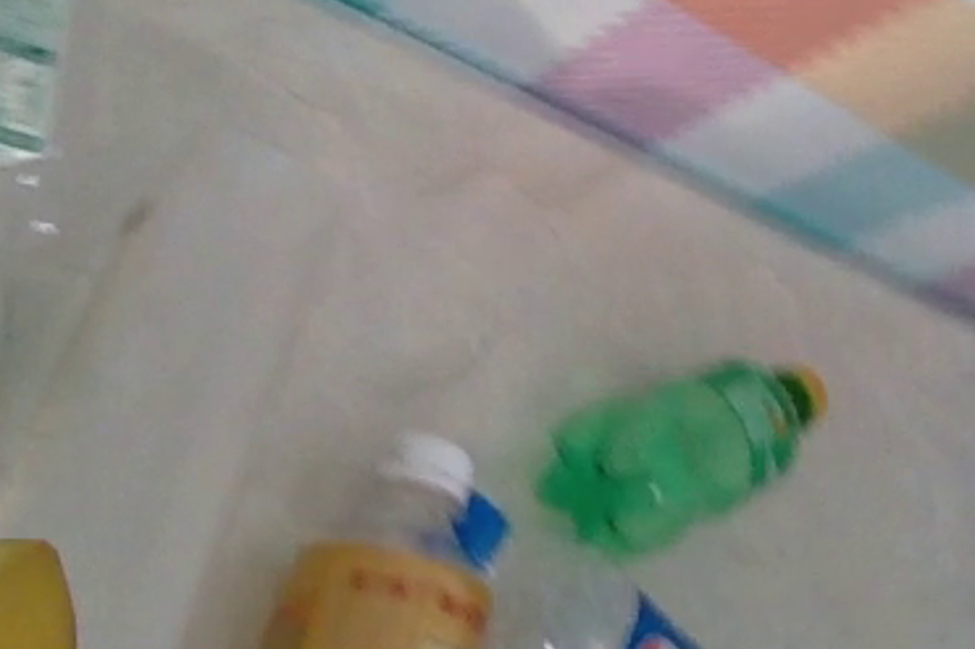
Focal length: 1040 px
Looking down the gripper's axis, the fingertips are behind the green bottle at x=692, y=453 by 254 mm.
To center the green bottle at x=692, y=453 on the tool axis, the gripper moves 68 mm to the right and 193 mm down.
